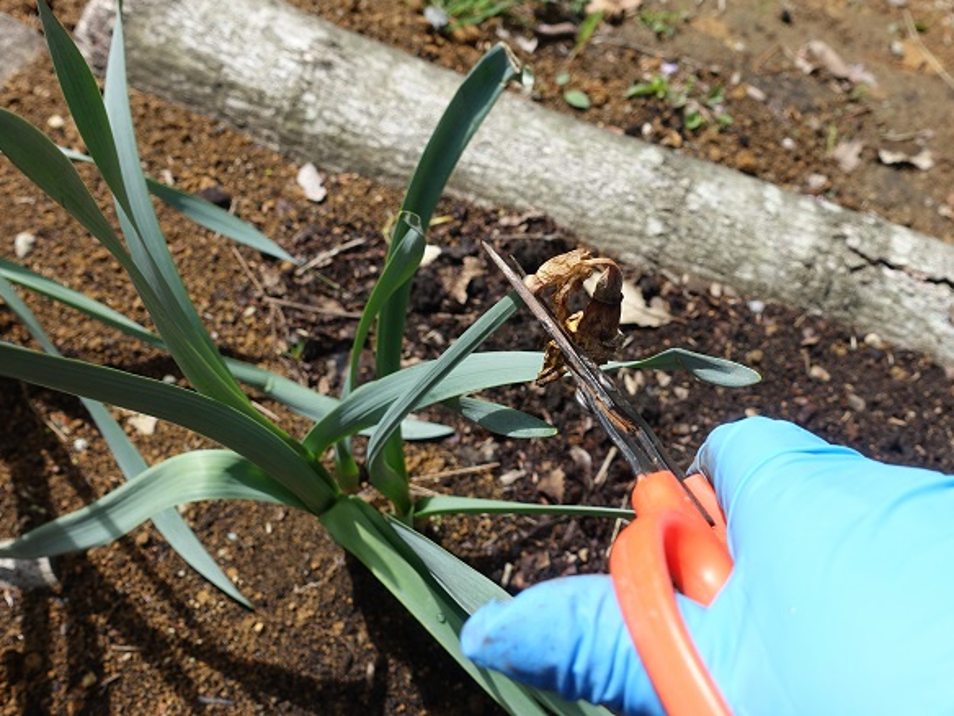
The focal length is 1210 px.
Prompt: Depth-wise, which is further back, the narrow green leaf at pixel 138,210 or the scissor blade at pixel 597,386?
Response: My answer is the narrow green leaf.

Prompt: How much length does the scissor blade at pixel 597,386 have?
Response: Approximately 10.0 cm.

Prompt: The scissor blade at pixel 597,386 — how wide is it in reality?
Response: Close to 1.1 cm.

